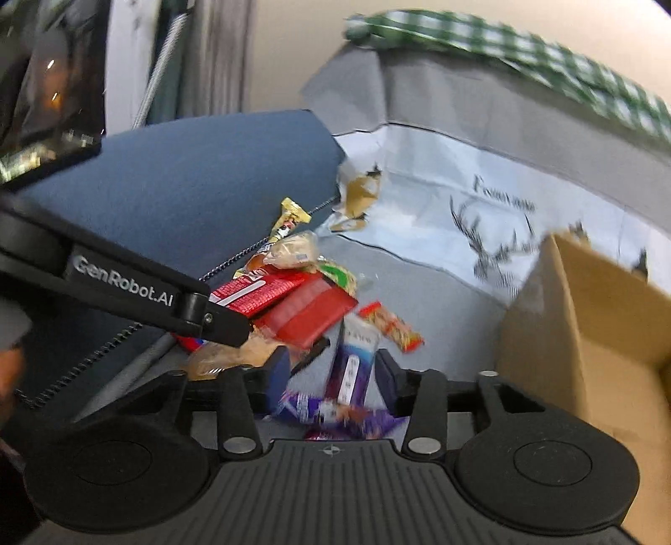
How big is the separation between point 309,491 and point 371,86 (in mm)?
572

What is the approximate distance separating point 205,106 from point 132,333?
71.4 cm

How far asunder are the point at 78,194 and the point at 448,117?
0.54m

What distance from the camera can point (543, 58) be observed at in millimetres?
350

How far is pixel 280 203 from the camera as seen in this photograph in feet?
1.21

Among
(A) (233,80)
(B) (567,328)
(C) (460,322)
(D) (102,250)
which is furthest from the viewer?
(A) (233,80)

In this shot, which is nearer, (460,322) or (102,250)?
(102,250)

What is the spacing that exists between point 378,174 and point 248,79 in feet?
2.05

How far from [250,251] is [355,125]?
0.28 metres

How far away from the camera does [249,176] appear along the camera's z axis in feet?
1.00

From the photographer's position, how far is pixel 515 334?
0.852 ft

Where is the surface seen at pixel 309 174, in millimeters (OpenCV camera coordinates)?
(-31, -146, 408)

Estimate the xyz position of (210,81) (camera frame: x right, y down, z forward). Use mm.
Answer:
(-329, -539, 674)

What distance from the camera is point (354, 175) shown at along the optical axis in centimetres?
48.0

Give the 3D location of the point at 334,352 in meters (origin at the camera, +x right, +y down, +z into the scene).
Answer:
(0.002, 0.065, 0.283)

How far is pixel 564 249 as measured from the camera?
26.4 cm

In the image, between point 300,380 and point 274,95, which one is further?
point 274,95

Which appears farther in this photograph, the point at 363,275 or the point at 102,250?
the point at 363,275

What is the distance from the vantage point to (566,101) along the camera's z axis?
14.38 inches

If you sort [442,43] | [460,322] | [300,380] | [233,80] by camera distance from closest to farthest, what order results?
1. [300,380]
2. [460,322]
3. [442,43]
4. [233,80]

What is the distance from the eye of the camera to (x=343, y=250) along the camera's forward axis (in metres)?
0.42

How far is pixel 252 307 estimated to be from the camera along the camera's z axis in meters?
0.26

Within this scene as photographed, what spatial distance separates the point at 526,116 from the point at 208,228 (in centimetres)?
53.5
